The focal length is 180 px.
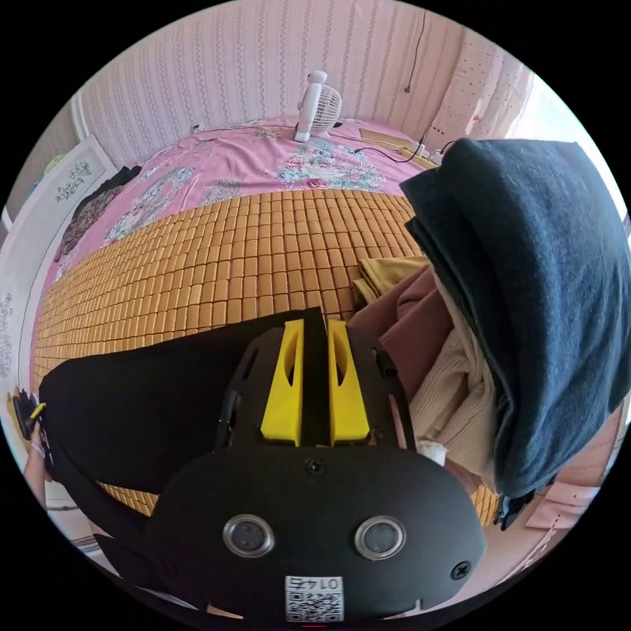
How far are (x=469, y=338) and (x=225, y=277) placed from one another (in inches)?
11.44

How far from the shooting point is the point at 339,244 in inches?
11.03

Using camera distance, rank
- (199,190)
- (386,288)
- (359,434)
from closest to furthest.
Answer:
(359,434), (386,288), (199,190)

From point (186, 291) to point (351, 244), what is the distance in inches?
10.71

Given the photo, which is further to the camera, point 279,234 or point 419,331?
point 279,234

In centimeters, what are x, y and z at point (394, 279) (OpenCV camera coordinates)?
(11.1, -6.2, 24.5)

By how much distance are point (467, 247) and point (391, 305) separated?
0.298ft

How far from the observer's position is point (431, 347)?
11.0 cm

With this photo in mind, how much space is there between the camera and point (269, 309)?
0.24 metres

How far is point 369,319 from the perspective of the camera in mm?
157

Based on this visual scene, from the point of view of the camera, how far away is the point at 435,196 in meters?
0.07

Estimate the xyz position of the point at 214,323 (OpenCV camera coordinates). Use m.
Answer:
(-0.138, 0.002, 0.226)

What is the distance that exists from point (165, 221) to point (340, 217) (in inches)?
15.48

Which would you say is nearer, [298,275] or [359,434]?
[359,434]

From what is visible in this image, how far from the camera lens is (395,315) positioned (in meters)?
0.15

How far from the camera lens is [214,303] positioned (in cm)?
23.5

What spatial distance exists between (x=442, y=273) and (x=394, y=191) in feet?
1.41

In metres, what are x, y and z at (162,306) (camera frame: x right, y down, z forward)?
(-0.246, -0.025, 0.230)

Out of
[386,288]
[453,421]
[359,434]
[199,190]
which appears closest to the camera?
[359,434]

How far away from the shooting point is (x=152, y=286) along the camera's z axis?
241 millimetres

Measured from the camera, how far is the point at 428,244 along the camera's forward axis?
83mm

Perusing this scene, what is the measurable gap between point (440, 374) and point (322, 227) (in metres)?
0.28

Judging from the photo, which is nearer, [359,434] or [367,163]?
[359,434]
